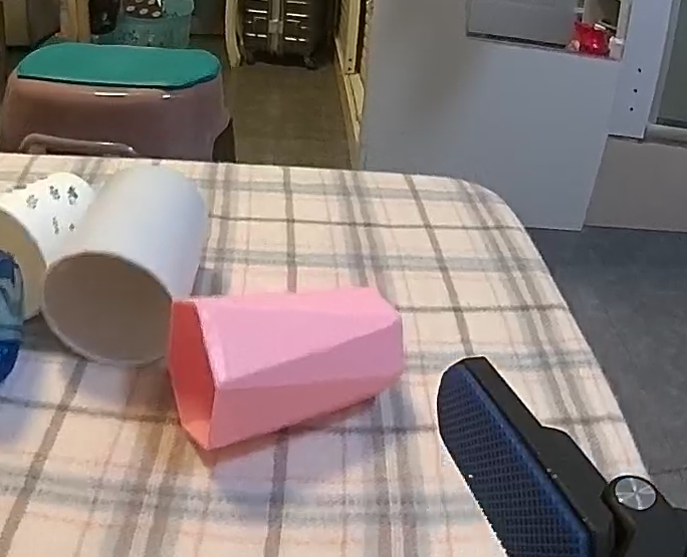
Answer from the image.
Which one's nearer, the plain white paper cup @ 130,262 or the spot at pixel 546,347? The plain white paper cup @ 130,262 sits closer.
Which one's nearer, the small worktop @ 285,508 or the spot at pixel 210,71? The small worktop @ 285,508 sits closer.
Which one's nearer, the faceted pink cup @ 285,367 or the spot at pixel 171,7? The faceted pink cup @ 285,367 sits closer.
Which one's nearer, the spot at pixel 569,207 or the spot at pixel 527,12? The spot at pixel 527,12 sits closer.
